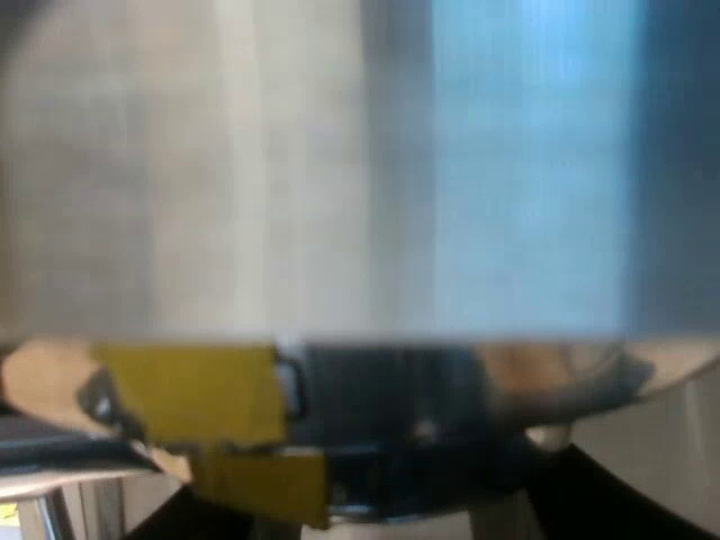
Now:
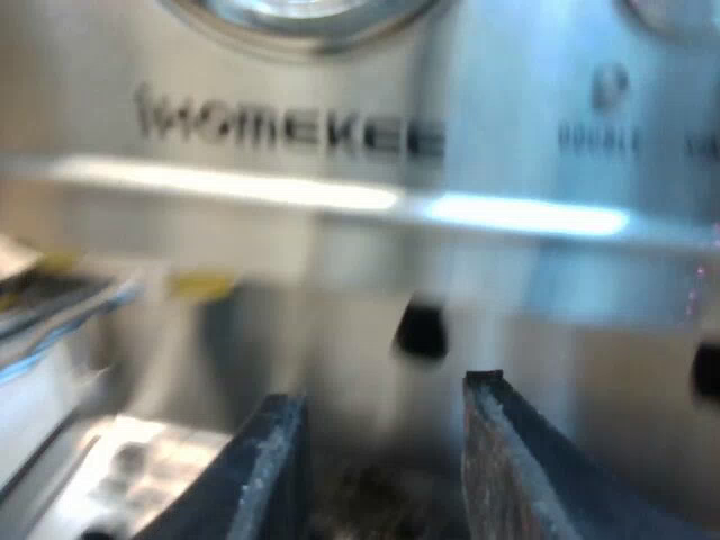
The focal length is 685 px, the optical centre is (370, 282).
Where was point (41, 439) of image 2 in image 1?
out of view
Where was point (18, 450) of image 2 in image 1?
out of view
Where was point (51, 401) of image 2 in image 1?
out of view
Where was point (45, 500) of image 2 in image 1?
out of view
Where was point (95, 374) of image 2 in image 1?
out of view
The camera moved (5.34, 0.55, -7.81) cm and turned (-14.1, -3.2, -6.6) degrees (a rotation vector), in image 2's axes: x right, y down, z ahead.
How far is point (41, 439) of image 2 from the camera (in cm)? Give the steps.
Same point in image 1: out of view, so can't triangulate
Estimated depth ≈ 30.6 cm
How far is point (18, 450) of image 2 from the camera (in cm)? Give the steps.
Same point in image 1: out of view, so can't triangulate
Estimated depth ≈ 30.1 cm
